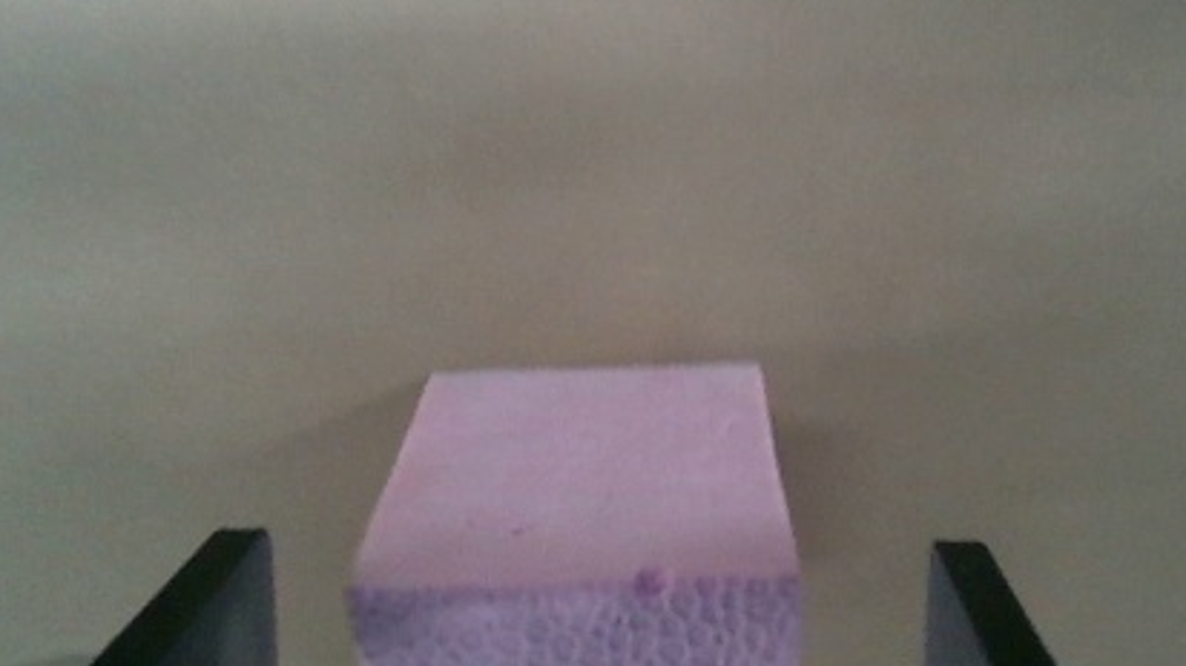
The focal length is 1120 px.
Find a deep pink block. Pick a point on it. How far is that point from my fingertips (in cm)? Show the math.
Where the fingertips would meet: at (602, 596), depth ~ 16.4 cm
Deep pink block: at (578, 581), depth ~ 14.4 cm
Forward = object depth - fingertip depth = 14.4 - 16.4 = -2.0 cm
Right of the fingertips ~ -0.2 cm
Down from the fingertips ~ -1.0 cm
Distance = sqrt(forward**2 + right**2 + down**2) = sqrt((-2.0)**2 + (-0.2)**2 + (-1.0)**2) = 2.2 cm
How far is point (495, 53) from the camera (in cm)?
18.1
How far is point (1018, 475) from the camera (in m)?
0.209
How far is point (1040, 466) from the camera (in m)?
0.208
